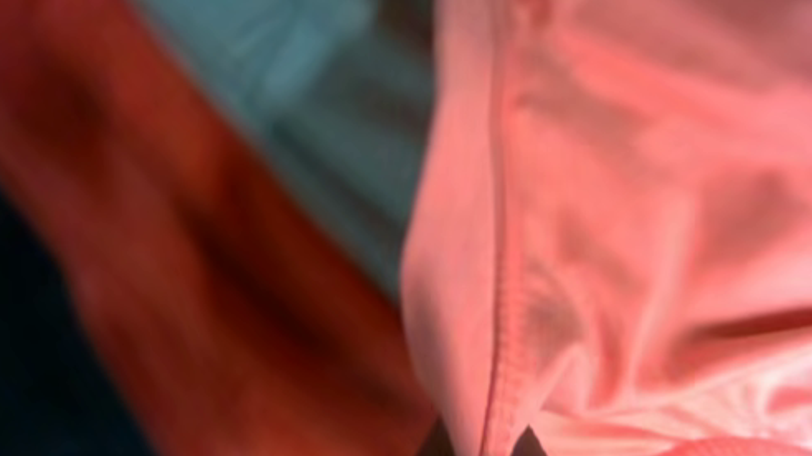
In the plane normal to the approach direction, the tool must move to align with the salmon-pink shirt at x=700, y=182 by 3 inches to the right and 0 inches up.
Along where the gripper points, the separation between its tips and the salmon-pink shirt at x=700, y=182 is 4 inches.
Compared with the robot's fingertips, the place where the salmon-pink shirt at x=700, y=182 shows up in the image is higher.
